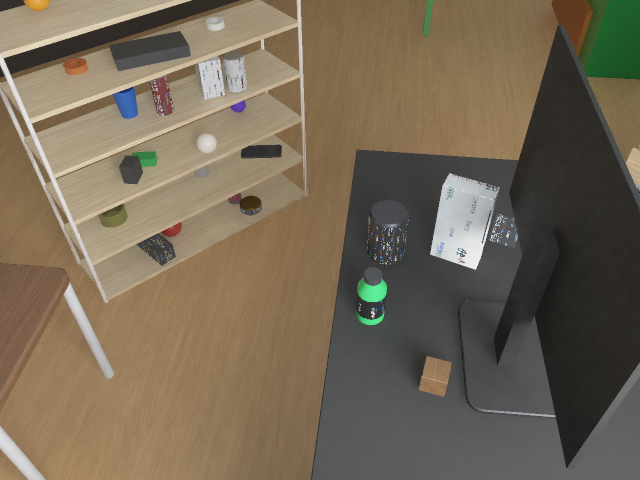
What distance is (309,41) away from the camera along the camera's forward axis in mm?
3292

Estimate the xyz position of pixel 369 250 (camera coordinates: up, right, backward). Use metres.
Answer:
(-0.020, 0.095, -1.110)

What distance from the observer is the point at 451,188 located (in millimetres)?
1005

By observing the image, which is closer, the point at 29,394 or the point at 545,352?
the point at 545,352

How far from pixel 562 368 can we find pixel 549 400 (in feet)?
0.681

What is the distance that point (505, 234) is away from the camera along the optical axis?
117.1 centimetres

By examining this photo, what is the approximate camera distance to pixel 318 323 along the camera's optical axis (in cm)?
189.0

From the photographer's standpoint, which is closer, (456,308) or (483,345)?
(483,345)

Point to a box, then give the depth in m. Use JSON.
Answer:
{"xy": [463, 220], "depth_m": 1.039}

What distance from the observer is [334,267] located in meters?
2.063

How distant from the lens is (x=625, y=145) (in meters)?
2.558

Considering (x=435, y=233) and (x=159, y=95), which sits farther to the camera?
(x=159, y=95)

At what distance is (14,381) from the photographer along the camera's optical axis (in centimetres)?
124.4

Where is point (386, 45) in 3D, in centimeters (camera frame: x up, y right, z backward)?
(109.7, 37.5, -324.7)

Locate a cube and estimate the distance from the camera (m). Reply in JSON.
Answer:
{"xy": [435, 376], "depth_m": 0.895}

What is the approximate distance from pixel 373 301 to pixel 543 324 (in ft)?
0.911

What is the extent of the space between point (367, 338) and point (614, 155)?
0.521 metres

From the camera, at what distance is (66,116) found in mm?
2773

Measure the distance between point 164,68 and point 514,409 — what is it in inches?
50.51
